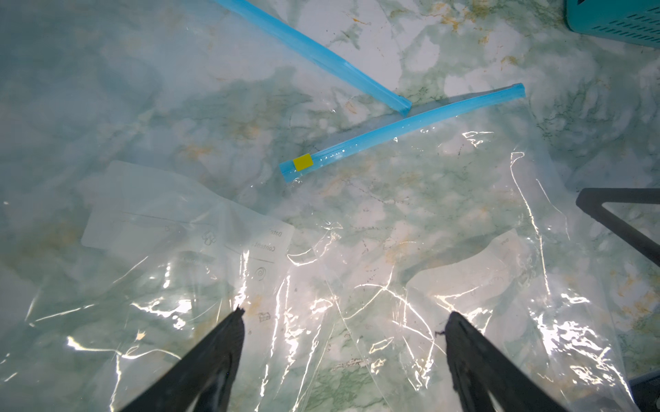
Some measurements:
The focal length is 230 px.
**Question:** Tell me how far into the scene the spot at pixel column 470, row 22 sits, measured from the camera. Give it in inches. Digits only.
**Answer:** 9.1

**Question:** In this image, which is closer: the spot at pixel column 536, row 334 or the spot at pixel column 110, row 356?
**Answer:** spot at pixel column 110, row 356

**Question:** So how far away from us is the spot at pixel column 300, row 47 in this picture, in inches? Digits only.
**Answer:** 7.6

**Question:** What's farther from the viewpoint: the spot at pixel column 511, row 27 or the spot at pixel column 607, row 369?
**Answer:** spot at pixel column 607, row 369

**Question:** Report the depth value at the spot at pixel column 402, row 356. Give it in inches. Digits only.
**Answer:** 8.7

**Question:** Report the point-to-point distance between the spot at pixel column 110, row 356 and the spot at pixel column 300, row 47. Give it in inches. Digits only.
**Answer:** 10.3

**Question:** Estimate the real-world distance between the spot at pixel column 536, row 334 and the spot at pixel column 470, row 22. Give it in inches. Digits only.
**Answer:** 12.7

